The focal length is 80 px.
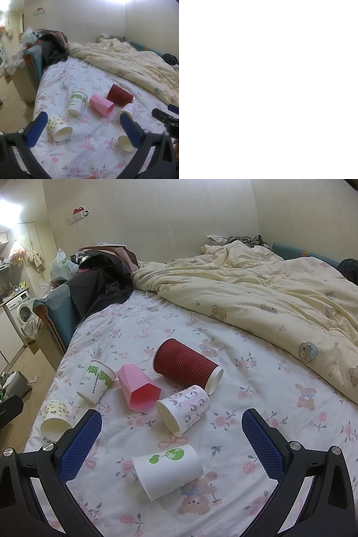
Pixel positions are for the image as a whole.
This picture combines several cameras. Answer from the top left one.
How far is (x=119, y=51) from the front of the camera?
984mm

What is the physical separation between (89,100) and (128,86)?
27.7 cm

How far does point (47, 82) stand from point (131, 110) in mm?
447

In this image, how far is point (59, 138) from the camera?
8.76 inches

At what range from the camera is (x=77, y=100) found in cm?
31.1

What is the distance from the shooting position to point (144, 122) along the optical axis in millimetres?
301

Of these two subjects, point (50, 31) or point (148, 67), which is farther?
point (50, 31)

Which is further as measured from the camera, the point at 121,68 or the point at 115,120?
the point at 121,68

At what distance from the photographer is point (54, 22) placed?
1.040m

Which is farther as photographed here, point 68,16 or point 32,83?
point 68,16

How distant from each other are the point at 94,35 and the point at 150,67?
118.1 centimetres

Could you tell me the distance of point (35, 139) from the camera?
6.7cm

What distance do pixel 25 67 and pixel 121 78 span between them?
2.471ft

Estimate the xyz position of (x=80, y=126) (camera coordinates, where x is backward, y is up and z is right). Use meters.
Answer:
(-0.283, -0.133, -0.031)

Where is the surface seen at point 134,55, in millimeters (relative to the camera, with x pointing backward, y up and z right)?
(-837, 394, 539)

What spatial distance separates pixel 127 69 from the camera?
540 mm

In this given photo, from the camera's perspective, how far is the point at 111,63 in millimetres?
601
